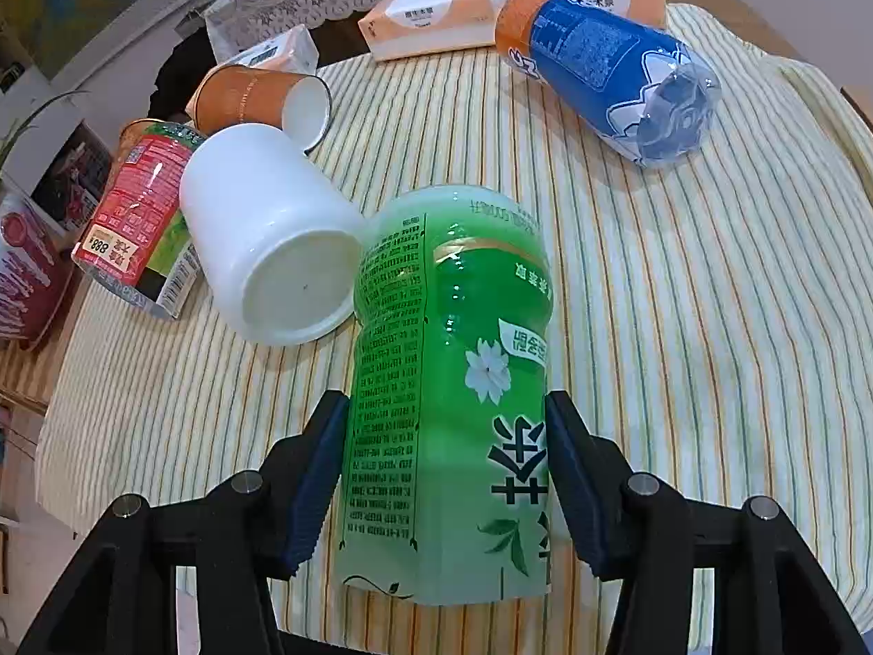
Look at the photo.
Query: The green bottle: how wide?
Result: 2.0 inches
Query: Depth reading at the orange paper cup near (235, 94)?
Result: 9.7 inches
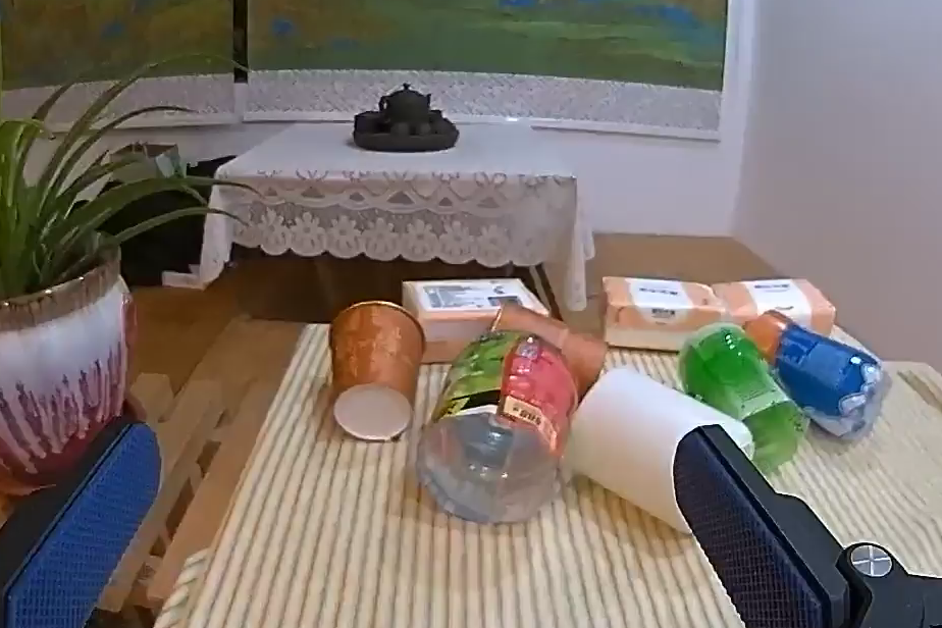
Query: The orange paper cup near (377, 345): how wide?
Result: 2.3 inches
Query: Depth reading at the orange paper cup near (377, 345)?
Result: 16.8 inches
